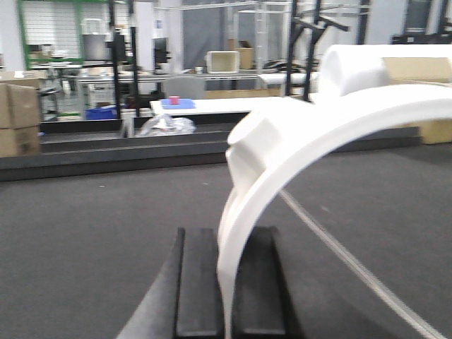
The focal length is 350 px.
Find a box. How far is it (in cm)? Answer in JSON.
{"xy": [21, 141], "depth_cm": 109.5}
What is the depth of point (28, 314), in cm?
55.8
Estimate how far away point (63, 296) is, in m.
0.599
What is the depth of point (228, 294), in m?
0.086
